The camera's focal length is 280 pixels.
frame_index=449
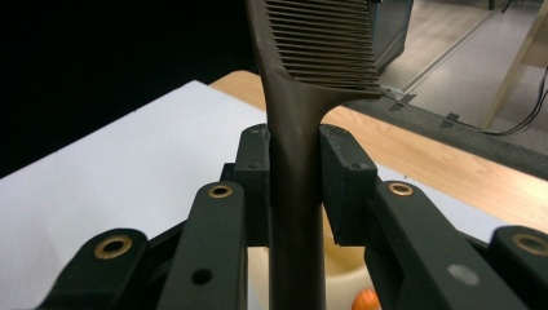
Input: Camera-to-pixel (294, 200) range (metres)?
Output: 0.092m
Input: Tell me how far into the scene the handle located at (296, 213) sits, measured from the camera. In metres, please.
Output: 0.092m
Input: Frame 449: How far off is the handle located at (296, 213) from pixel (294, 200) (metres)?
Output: 0.004m
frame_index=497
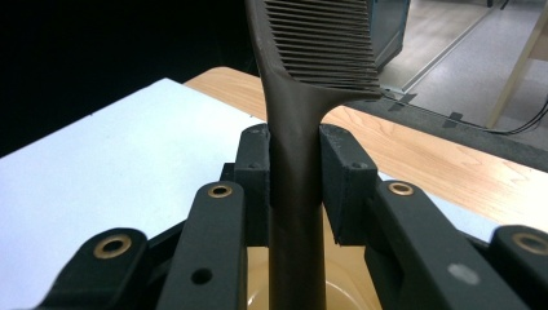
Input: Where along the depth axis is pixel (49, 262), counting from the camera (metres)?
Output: 0.226m
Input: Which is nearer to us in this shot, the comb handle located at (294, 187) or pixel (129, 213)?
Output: The comb handle located at (294, 187)
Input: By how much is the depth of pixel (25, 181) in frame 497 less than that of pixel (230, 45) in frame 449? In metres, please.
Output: 0.958m
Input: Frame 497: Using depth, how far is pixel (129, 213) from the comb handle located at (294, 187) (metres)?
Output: 0.217m
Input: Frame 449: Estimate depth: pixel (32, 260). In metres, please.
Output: 0.282m
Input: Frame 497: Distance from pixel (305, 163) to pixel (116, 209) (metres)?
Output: 0.232m
